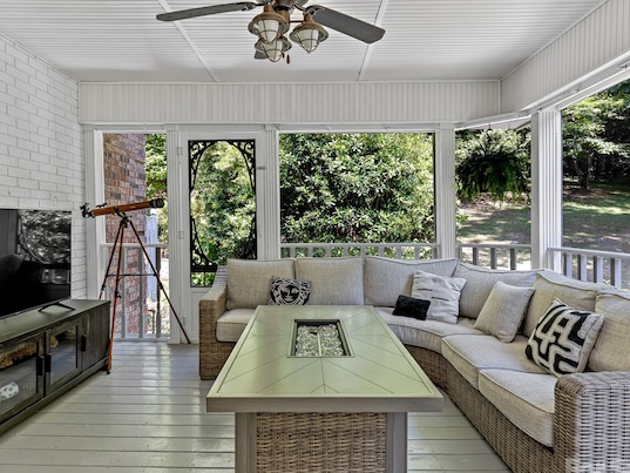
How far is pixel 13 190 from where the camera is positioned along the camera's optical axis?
342 centimetres

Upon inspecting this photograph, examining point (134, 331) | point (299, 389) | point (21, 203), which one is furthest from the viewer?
point (134, 331)

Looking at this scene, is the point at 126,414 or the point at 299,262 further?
the point at 299,262

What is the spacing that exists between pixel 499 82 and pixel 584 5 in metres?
1.62

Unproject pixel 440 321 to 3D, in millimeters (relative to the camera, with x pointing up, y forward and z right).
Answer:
(-693, 3567, 1028)

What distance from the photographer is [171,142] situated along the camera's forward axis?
15.0 ft

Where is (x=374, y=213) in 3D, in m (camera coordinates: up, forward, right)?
(0.38, 7.14, 0.98)

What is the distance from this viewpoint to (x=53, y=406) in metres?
2.99

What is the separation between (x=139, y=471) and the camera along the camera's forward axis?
85.8 inches

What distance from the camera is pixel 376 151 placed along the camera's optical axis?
282 inches

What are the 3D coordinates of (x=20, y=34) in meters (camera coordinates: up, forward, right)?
(1.54, 3.35, -2.25)

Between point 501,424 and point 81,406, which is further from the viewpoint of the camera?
point 81,406

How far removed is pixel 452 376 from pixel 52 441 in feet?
8.35

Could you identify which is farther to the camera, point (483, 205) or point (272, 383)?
point (483, 205)

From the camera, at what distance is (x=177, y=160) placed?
4.58 m

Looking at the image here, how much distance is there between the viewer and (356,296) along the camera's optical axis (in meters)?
4.05

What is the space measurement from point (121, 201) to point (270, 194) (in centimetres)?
209

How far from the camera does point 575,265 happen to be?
4995mm

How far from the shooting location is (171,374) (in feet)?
11.8

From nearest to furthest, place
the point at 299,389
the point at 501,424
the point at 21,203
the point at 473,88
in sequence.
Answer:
the point at 299,389, the point at 501,424, the point at 21,203, the point at 473,88

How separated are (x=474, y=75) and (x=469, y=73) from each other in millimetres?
105

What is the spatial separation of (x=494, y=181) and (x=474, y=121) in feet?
2.32

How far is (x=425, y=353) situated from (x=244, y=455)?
205cm
